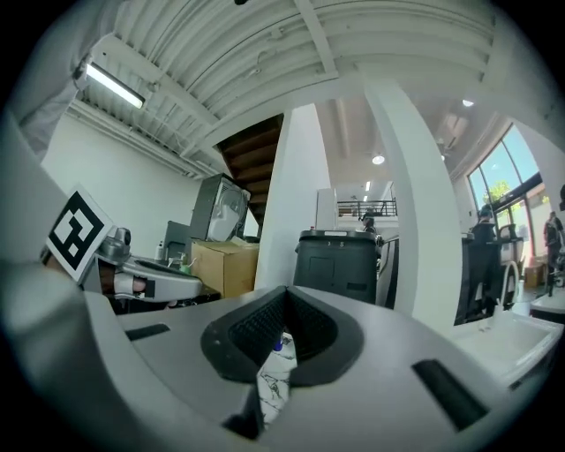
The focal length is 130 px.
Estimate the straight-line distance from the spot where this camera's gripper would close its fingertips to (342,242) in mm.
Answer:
766

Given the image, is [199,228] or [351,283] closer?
[351,283]

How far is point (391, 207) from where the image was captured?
503.2 centimetres

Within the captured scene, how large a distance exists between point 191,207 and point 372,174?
21.838 feet

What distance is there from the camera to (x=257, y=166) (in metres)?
2.23

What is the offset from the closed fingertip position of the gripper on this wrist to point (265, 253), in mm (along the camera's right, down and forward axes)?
(-139, 168, 785)

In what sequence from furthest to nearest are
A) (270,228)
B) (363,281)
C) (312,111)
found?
(312,111), (270,228), (363,281)

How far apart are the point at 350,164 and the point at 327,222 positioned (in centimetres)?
472.6

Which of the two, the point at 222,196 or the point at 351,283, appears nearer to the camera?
the point at 351,283

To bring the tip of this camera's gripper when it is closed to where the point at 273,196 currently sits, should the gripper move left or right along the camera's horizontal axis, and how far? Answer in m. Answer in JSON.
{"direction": "left", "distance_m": 0.094}

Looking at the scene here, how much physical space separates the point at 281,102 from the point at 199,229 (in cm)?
171.3

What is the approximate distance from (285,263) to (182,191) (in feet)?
10.02

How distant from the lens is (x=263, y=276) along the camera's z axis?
0.85m

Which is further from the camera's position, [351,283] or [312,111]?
[312,111]

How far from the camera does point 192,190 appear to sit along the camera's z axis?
2856 mm

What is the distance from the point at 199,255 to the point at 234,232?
32.01 inches

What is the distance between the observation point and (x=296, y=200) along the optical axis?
1295mm

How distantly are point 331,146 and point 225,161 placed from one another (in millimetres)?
3869

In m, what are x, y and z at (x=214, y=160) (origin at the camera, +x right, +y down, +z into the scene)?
(-1.465, -1.257, 2.397)

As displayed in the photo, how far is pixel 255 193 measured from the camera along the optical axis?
101.58 inches

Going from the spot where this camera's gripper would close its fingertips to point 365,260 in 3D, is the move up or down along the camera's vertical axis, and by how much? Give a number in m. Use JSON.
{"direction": "down", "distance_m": 0.181}

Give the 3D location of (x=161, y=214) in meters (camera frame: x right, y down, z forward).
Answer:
(-2.631, -0.158, 2.210)

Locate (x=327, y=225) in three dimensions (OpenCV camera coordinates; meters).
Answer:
(0.606, 0.058, 1.900)

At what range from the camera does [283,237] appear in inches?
41.89

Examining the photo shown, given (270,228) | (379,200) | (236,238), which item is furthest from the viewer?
(379,200)

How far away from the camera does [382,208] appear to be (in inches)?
203.65

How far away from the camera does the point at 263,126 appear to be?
1692 mm
